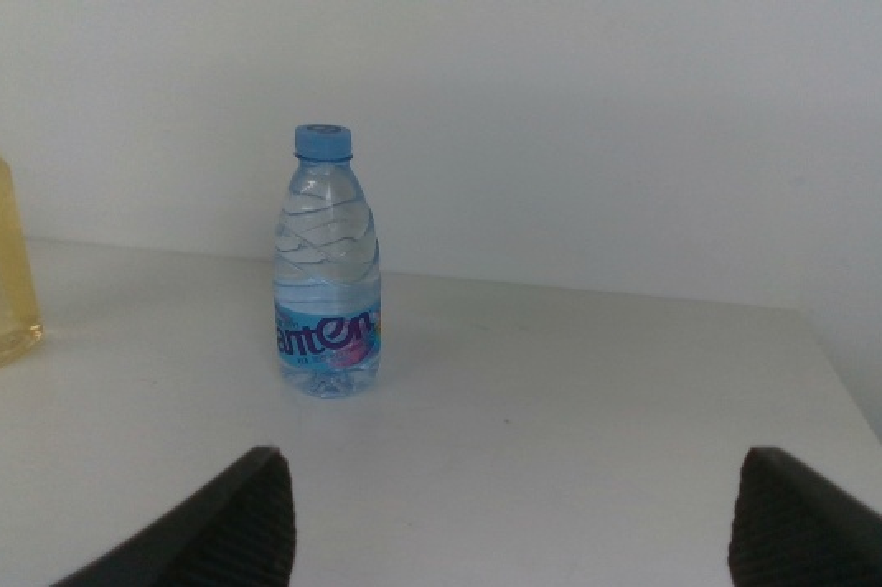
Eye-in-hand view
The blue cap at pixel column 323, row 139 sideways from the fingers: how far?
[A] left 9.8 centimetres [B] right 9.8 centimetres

A

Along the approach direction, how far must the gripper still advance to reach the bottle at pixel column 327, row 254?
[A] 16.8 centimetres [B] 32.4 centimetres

B

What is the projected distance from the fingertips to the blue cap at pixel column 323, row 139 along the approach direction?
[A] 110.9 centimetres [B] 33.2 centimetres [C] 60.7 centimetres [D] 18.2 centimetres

B

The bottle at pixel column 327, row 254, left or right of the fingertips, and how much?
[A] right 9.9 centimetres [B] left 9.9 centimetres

B

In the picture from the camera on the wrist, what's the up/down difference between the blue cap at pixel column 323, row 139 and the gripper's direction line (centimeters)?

Up 0.7 centimetres

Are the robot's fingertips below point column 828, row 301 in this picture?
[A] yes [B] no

A

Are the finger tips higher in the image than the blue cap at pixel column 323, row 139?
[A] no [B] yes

A

